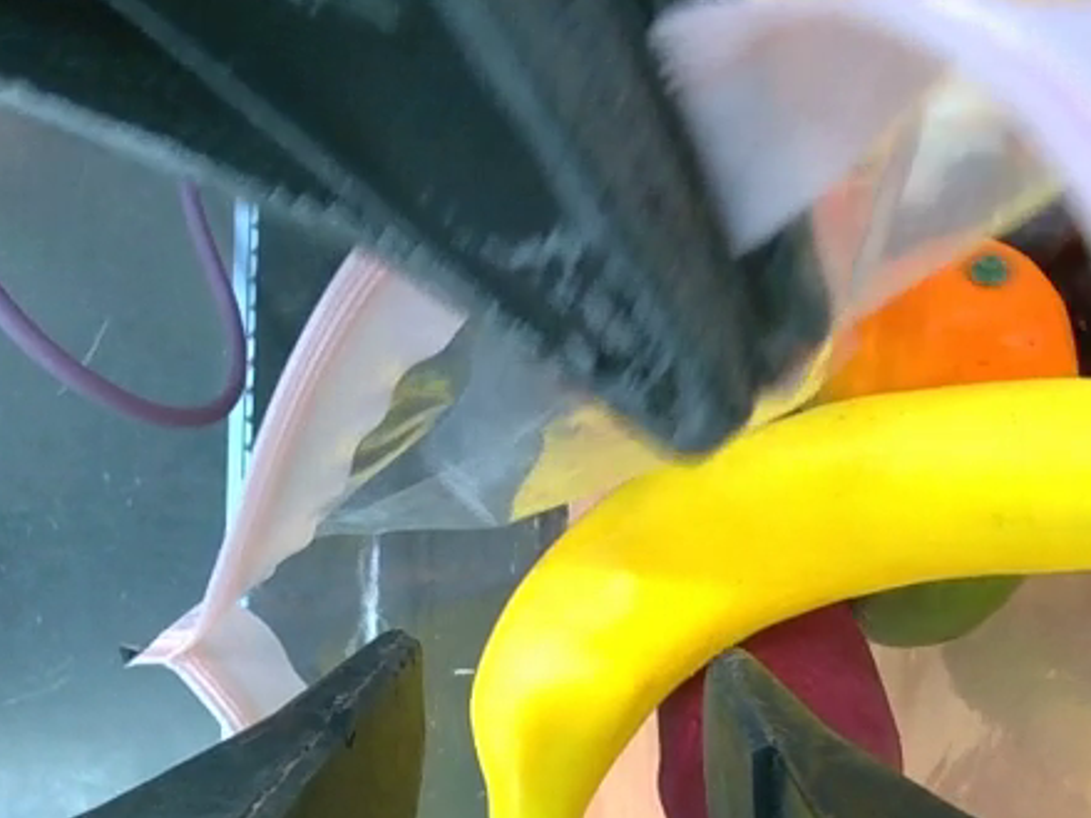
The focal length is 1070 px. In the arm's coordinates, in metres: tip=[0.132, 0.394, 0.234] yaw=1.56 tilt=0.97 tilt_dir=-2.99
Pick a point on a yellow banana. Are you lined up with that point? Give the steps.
Yellow banana: at (888, 491)
Spot straight below the gripper: (608, 654)
Offset right in the picture ~ 0.045 m
Offset up in the picture ~ 0.025 m
Picture right, in the arm's axes = (cos(yaw), sin(yaw)) = (cos(1.56), sin(1.56)) = (0.011, 1.000)
Picture up, in the arm's axes = (-sin(yaw), cos(yaw)) = (-1.000, 0.011)
Move = offset right * picture right + offset up * picture up = 0.045 * (0.011, 1.000) + 0.025 * (-1.000, 0.011) = (-0.025, 0.045) m
Goal = tip + move = (0.132, 0.394) + (-0.025, 0.045) = (0.107, 0.439) m
Length of the move = sqrt((-0.025)**2 + 0.045**2) = 0.051 m
Lined up (within 0.02 m)? 0.051 >= 0.02, so no
